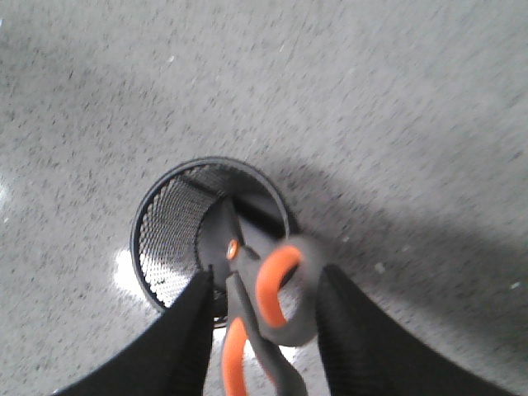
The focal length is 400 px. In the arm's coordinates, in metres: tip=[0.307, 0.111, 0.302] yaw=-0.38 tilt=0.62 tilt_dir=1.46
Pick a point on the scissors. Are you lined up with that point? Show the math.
Scissors: at (256, 280)
Spot straight below the gripper: (285, 296)
Offset right in the image ~ -0.012 m
Offset up in the image ~ 0.006 m
Image right, in the arm's axes = (cos(yaw), sin(yaw)) = (cos(-0.38), sin(-0.38)) = (0.929, -0.371)
Image up, in the arm's axes = (-sin(yaw), cos(yaw)) = (0.371, 0.929)
Move = offset right * image right + offset up * image up = -0.012 * (0.929, -0.371) + 0.006 * (0.371, 0.929) = (-0.009, 0.010) m
New position = tip + move = (0.307, 0.111) + (-0.009, 0.010) = (0.298, 0.121) m
Distance to move = sqrt((-0.009)**2 + 0.010**2) = 0.013 m
Lined up (within 0.02 m)? 0.013 < 0.02, so yes
